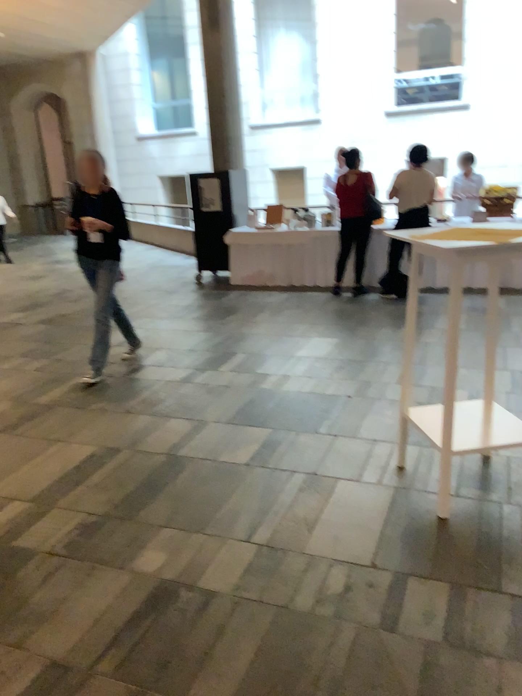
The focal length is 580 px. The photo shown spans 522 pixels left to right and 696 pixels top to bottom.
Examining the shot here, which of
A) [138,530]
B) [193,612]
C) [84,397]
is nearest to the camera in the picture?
[193,612]

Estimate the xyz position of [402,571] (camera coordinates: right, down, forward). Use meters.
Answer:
(0.53, 0.85, 2.20)

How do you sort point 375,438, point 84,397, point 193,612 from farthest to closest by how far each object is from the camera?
1. point 84,397
2. point 375,438
3. point 193,612

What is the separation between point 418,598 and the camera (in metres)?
2.06

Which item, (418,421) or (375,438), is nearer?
(418,421)

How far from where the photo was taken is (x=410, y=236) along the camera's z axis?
2.51 meters

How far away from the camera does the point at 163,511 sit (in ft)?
8.82

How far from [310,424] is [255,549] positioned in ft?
3.92

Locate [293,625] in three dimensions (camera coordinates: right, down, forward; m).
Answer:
(0.11, 0.95, 1.97)

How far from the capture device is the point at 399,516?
253 centimetres

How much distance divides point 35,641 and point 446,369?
1.84 meters

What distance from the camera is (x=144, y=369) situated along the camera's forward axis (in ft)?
15.2

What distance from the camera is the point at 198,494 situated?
2.81 metres

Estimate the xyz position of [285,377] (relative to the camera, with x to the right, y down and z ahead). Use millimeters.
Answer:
(173, 236, 4273)

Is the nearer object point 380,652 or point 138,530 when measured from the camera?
point 380,652

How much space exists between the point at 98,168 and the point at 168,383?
1703 millimetres

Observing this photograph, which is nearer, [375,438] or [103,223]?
[375,438]

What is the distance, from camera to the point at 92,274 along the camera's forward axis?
15.0ft

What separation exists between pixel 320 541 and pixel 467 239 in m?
1.37

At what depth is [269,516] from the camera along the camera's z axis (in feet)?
8.52

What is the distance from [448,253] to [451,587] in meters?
1.24

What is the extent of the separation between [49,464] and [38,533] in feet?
2.17

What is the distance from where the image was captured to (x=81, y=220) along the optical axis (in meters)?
4.37
